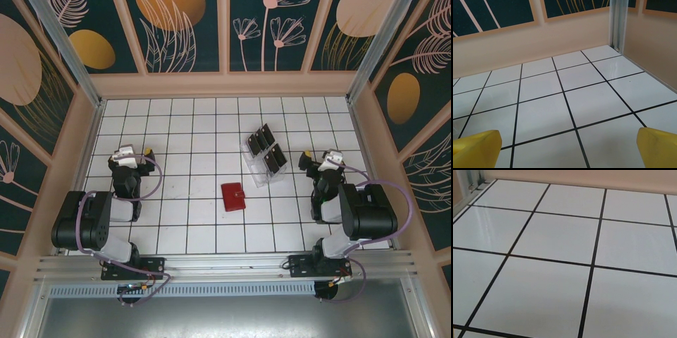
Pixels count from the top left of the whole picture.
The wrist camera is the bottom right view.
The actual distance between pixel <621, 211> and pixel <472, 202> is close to 23.3cm.
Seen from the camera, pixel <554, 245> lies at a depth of 32.7cm.
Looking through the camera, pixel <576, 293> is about 26.6cm away.
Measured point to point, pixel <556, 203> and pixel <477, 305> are 20.9cm apart.
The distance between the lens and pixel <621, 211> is 38.5cm.
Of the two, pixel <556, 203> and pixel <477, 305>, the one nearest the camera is pixel <477, 305>.
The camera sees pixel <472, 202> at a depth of 41.3cm.
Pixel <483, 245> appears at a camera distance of 32.9cm.
